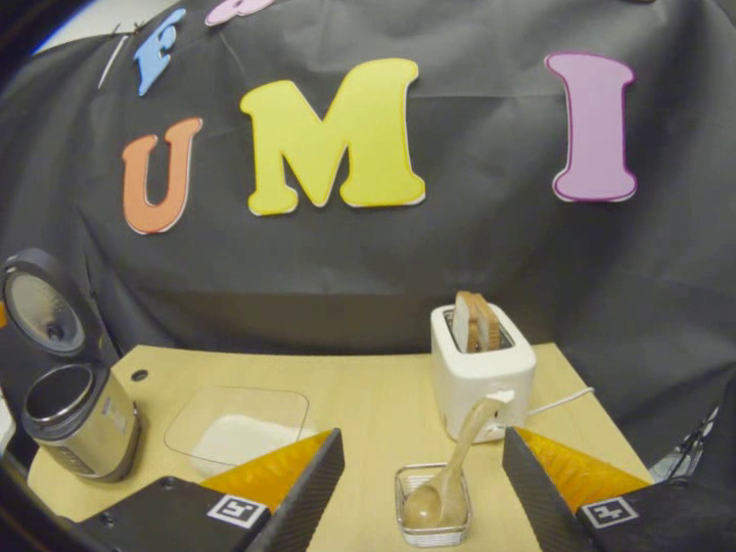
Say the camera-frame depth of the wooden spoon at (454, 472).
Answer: About 25.8 cm from the camera.
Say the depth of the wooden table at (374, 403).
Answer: About 52.5 cm from the camera.
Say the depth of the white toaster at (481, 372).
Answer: About 35.3 cm from the camera.
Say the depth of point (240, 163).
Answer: About 60.5 cm from the camera.
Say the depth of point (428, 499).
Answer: About 25.2 cm from the camera.
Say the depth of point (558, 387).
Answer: About 46.7 cm from the camera.
